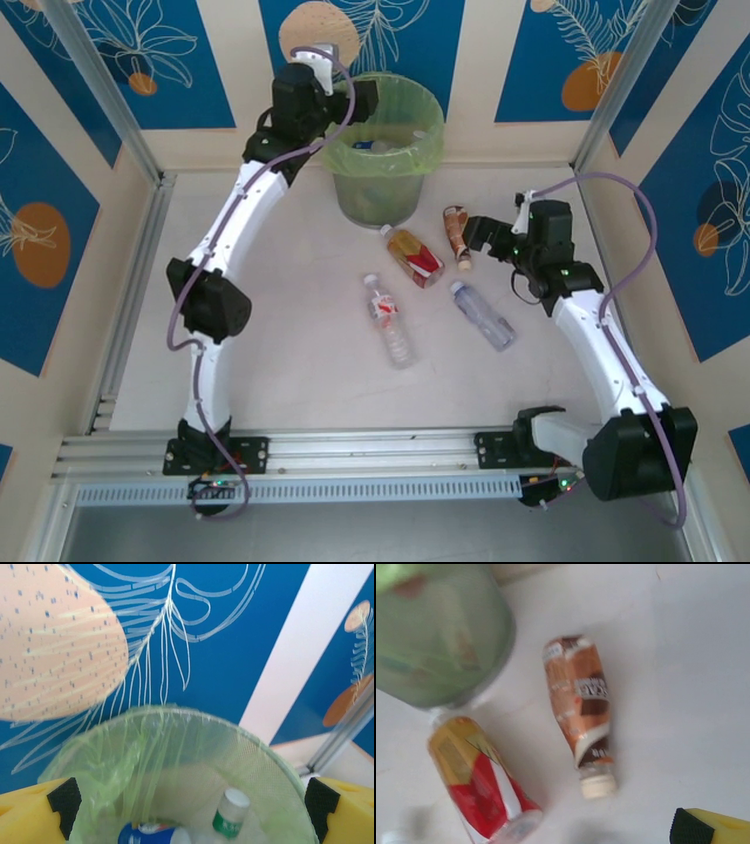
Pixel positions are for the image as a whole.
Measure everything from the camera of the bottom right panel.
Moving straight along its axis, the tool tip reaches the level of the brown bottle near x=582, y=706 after 194 mm.
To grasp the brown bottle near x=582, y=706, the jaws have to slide right.
